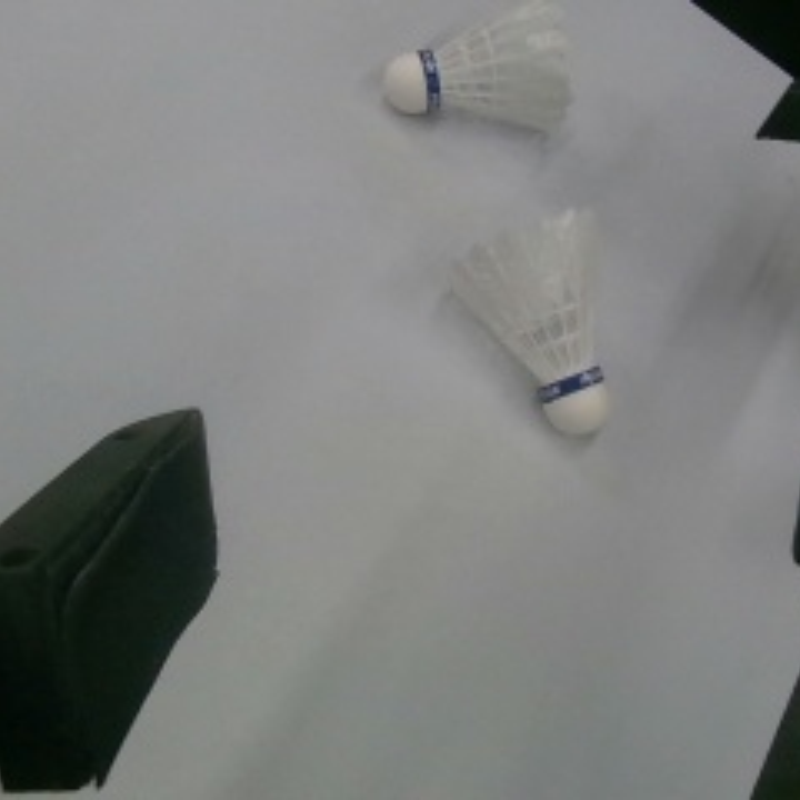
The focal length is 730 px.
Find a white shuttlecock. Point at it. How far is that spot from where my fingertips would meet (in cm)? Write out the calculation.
Where the fingertips would meet: pixel (495, 448), depth ~ 11.4 cm
White shuttlecock: pixel (488, 75), depth ~ 31.7 cm
Ahead = object depth - fingertip depth = 31.7 - 11.4 = 20.3 cm
Right of the fingertips ~ 1.4 cm
Down from the fingertips ~ -15.1 cm
Total distance = sqrt(ahead**2 + right**2 + down**2) = sqrt(20.3**2 + 1.4**2 + (-15.1)**2) = 25.3 cm
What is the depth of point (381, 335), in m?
0.284
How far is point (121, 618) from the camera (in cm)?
7.2
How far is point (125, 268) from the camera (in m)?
0.263
